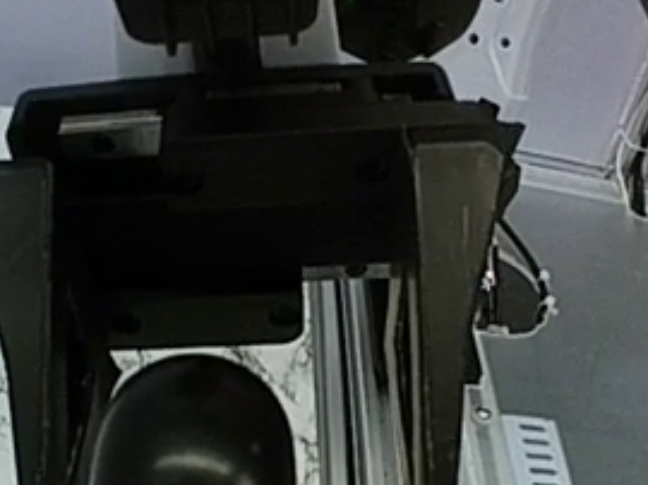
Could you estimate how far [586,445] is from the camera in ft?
1.57

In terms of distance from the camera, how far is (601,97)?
0.72 m

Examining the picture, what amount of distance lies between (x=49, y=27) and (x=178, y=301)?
0.54m

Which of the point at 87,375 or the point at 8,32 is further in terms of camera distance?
the point at 8,32

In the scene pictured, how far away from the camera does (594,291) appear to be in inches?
23.95

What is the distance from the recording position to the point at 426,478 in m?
0.14

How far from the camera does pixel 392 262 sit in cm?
20.3

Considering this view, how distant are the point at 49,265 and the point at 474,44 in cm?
34.8

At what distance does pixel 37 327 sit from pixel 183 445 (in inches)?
2.85

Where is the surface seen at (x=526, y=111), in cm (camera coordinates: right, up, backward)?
(18.9, 12.0, -73.2)

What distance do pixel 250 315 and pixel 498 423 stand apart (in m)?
0.32

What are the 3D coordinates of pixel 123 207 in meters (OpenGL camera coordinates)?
(-0.047, 0.008, -0.187)

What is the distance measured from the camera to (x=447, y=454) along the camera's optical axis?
14.0 centimetres

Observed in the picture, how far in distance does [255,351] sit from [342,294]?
8.7 cm

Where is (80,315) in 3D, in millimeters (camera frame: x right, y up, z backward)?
(-54, -16, -174)

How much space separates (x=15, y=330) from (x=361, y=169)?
7.9 cm

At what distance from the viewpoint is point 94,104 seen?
0.18 metres

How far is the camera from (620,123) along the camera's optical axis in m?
0.74

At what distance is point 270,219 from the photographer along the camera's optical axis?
7.51 inches
